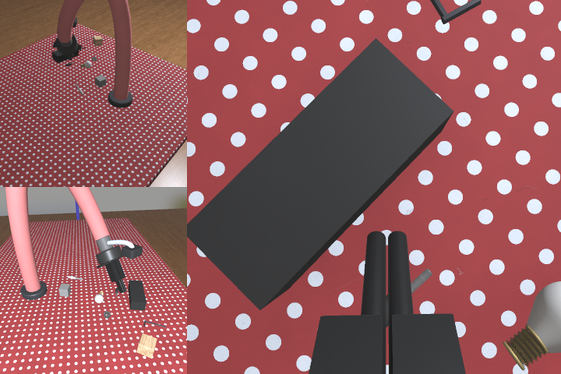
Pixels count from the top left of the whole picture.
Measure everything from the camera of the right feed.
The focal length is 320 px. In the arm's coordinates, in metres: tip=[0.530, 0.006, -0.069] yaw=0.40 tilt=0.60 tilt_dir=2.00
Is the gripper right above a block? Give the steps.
Block: pixel (319, 174)
Where the gripper would land if lowered straight down: (387, 246)
Error right in the image ≈ -0.028 m
Error up in the image ≈ 0.032 m
Image right, in the arm's axes = (cos(yaw), sin(yaw)) = (cos(0.40), sin(0.40)) = (0.921, 0.389)
Image up, in the arm's axes = (-sin(yaw), cos(yaw)) = (-0.389, 0.921)
Move = error right × image right + error up × image up = -0.028 × (0.921, 0.389) + 0.032 × (-0.389, 0.921) = (-0.038, 0.019) m
New position = tip + move = (0.530, 0.006) + (-0.038, 0.019) = (0.492, 0.025) m
Distance to move = √((-0.038)² + 0.019²) = 0.042 m
Lined up (within 0.02 m)? 0.042 ≥ 0.02, so no
